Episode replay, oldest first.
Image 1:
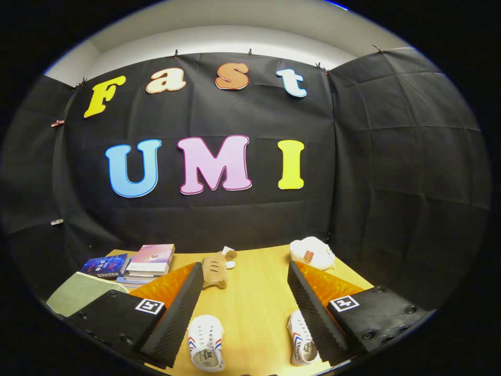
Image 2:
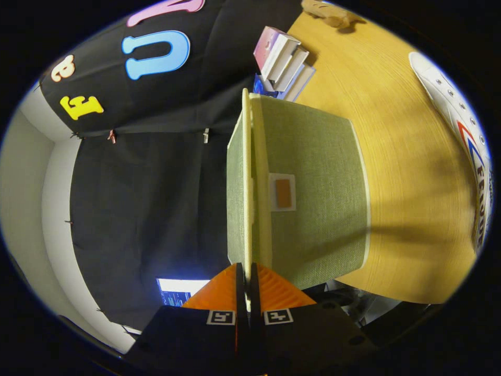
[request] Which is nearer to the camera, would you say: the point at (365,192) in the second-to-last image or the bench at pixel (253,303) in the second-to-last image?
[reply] the bench at pixel (253,303) in the second-to-last image
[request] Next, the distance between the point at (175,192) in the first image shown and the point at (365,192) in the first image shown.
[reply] 101.8 cm
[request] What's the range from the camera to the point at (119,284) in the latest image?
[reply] 70.9 cm
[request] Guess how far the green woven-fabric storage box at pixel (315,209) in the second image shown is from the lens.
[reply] 18.4 cm
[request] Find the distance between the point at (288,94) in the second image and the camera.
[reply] 37.5 cm
